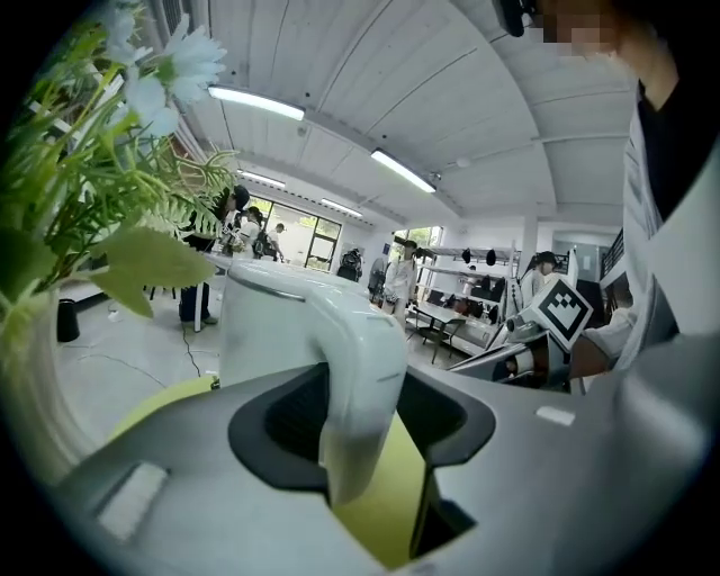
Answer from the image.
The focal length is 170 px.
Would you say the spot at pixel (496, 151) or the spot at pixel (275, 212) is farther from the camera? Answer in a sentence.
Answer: Seen from the camera, of the spot at pixel (496, 151) and the spot at pixel (275, 212) the further one is the spot at pixel (275, 212).
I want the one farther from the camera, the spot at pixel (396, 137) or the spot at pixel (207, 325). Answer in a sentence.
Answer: Of the spot at pixel (396, 137) and the spot at pixel (207, 325), the one farther from the camera is the spot at pixel (396, 137).
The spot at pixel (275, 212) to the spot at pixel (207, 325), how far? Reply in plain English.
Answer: Straight-line distance, the spot at pixel (275, 212) to the spot at pixel (207, 325): 4.22 m.
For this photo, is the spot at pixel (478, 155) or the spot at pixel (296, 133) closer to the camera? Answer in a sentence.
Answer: Between the spot at pixel (478, 155) and the spot at pixel (296, 133), the one more in the foreground is the spot at pixel (478, 155).
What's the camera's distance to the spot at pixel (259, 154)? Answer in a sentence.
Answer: The z-distance from the camera to the spot at pixel (259, 154) is 2.67 m.
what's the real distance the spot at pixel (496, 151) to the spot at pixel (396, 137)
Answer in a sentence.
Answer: The distance from the spot at pixel (496, 151) to the spot at pixel (396, 137) is 1.32 m.
